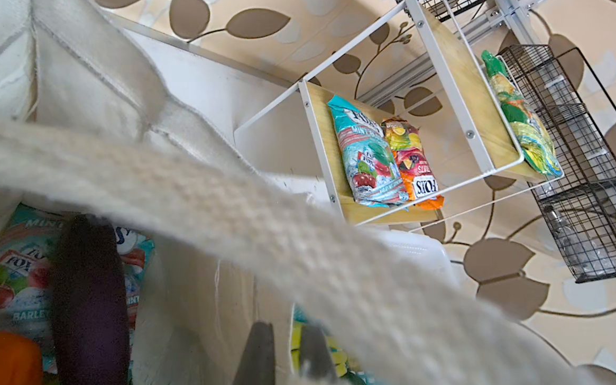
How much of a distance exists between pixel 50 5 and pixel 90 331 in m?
0.207

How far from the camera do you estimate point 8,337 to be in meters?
0.225

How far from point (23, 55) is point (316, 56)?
2.130ft

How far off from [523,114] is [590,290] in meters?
0.387

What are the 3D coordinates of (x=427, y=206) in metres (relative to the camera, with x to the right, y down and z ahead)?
(0.197, 0.018, 0.608)

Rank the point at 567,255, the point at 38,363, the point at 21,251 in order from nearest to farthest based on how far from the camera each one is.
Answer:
the point at 38,363, the point at 21,251, the point at 567,255

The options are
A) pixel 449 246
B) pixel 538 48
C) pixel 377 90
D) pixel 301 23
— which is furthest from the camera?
pixel 377 90

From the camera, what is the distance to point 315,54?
0.722 m

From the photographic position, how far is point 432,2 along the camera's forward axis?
1.344ft

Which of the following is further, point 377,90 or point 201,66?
point 377,90

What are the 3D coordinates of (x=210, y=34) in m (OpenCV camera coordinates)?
(-0.174, -0.263, 0.590)

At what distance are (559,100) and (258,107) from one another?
1.816 feet

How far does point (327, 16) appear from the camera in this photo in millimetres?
630

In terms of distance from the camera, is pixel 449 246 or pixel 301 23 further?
pixel 449 246

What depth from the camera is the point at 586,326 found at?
0.678m

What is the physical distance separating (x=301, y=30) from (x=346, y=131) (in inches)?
10.93

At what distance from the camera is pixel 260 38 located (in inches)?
24.88

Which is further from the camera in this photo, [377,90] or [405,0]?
[377,90]

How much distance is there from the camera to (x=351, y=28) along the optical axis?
0.678 metres

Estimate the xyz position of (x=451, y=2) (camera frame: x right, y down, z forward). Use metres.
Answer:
(0.176, -0.221, 0.421)

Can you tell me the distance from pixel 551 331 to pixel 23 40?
858 mm

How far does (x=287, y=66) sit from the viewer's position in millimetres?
734

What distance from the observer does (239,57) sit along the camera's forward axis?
0.664 meters
